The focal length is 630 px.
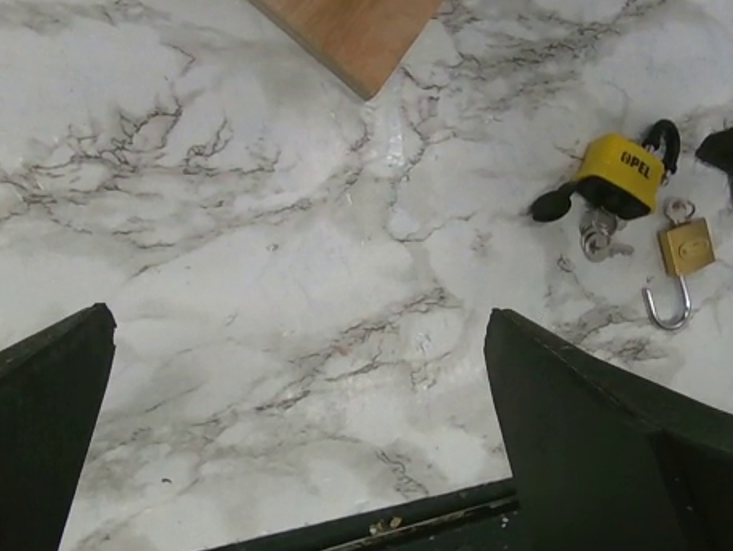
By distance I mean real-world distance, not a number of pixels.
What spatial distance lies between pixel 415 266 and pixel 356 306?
0.139 feet

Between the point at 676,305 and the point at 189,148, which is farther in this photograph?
the point at 676,305

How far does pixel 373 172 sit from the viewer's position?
351mm

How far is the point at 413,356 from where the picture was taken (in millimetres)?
361

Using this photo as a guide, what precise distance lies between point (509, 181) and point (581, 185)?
0.147 feet

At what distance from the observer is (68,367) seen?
0.402 ft

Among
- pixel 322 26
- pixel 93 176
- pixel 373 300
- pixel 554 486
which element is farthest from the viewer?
pixel 373 300

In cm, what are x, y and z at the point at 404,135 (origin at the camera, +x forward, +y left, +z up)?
(35.8, -2.1, 8.0)

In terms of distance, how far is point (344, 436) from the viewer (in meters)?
0.346

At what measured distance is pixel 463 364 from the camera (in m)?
0.374

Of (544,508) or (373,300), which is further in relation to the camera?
(373,300)

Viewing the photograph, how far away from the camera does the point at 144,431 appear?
30.6 centimetres

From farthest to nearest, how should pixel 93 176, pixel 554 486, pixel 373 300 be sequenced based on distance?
pixel 373 300 > pixel 93 176 > pixel 554 486

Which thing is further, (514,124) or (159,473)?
(514,124)

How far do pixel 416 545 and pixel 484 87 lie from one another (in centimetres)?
27.0

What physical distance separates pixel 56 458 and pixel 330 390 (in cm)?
22.9

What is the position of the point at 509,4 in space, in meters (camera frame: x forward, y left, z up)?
(0.384, -0.088, 0.167)

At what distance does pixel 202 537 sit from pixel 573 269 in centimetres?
26.7

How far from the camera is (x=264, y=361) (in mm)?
329

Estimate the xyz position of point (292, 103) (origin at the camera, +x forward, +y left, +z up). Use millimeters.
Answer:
(332, 40, 93)

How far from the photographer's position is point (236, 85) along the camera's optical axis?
32.0 centimetres

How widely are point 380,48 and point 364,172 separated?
0.221 ft

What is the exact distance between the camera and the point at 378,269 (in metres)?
0.352
